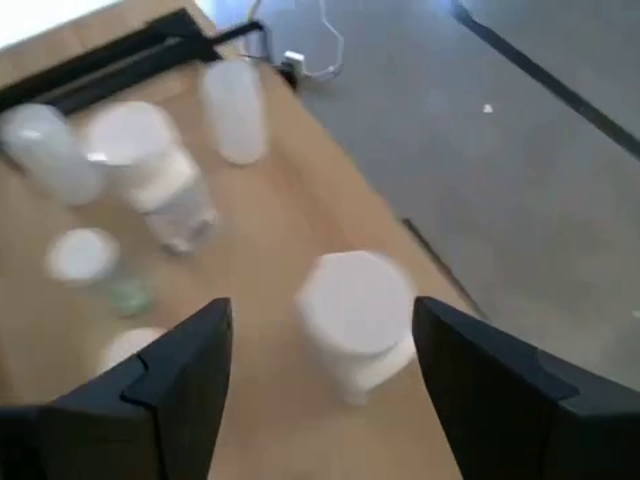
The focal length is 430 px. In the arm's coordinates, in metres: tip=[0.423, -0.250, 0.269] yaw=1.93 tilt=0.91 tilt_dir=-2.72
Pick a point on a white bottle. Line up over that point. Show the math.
White bottle: pixel (356, 320)
Spot straight below the gripper: (329, 366)
Gap right in the image ≈ 0.010 m
Gap up in the image ≈ 0.012 m
Image right, in the arm's axes = (cos(yaw), sin(yaw)) = (cos(1.93), sin(1.93)) = (-0.352, 0.936)
Image up, in the arm's axes = (-sin(yaw), cos(yaw)) = (-0.936, -0.352)
Move = gap right × image right + gap up × image up = 0.010 × (-0.352, 0.936) + 0.012 × (-0.936, -0.352) = (-0.015, 0.005) m
Target = tip + move = (0.423, -0.250) + (-0.015, 0.005) = (0.408, -0.245) m
Length of the move = √((-0.015)² + 0.005²) = 0.016 m
Lined up to begin with (within 0.02 m)? 0.016 < 0.02, so yes
